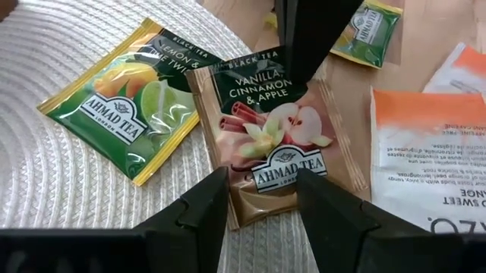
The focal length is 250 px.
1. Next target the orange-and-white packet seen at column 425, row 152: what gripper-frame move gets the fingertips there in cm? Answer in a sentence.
Along the gripper's own axes, the orange-and-white packet seen at column 425, row 152 is offset from the fingertips by 7.5 cm to the right, 1.0 cm up and 0.9 cm forward.
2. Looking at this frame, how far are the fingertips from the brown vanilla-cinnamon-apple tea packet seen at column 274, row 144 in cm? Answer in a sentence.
The brown vanilla-cinnamon-apple tea packet seen at column 274, row 144 sits 1.7 cm from the gripper's fingertips.
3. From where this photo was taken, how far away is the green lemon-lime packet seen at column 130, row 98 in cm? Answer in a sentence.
The camera depth at the green lemon-lime packet seen at column 130, row 98 is 11.8 cm.
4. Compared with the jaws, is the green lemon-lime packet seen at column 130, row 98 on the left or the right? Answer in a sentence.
The green lemon-lime packet seen at column 130, row 98 is positioned to the gripper's left.
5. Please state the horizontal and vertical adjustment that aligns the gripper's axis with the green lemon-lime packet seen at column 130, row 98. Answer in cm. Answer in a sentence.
Aligning the claw with the green lemon-lime packet seen at column 130, row 98 in the end effector's frame takes 6.5 cm to the left and 3.3 cm up.
